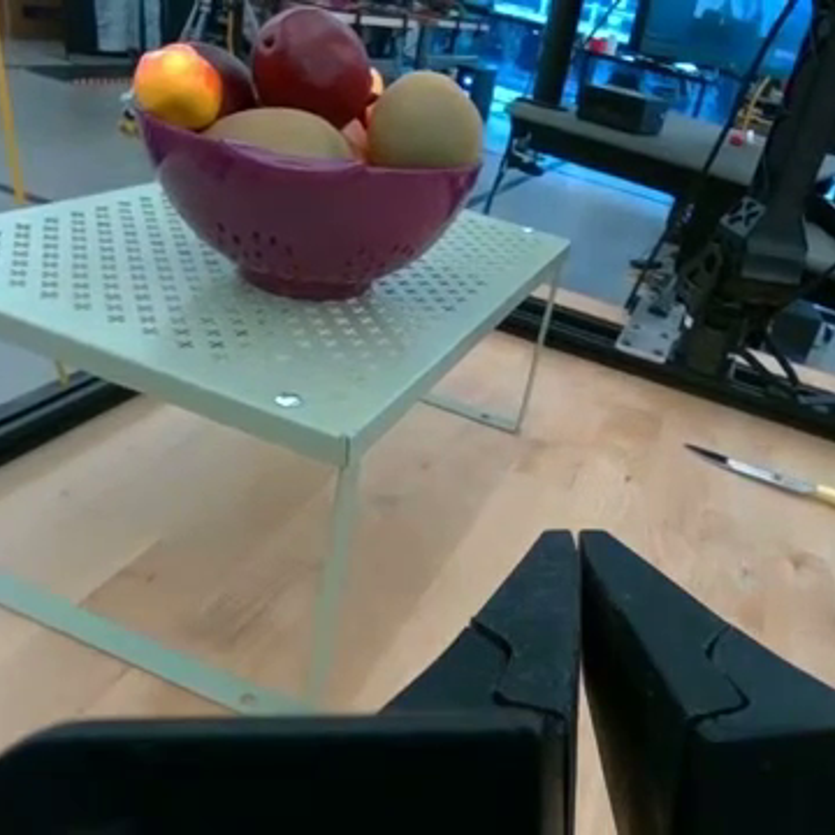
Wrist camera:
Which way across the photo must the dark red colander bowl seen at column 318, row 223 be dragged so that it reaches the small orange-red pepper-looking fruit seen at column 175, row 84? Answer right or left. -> left
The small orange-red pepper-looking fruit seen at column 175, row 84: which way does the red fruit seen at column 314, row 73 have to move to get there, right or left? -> left
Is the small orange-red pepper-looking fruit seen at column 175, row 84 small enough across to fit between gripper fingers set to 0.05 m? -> yes
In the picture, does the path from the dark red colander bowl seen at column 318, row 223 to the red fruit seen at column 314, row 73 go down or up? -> up
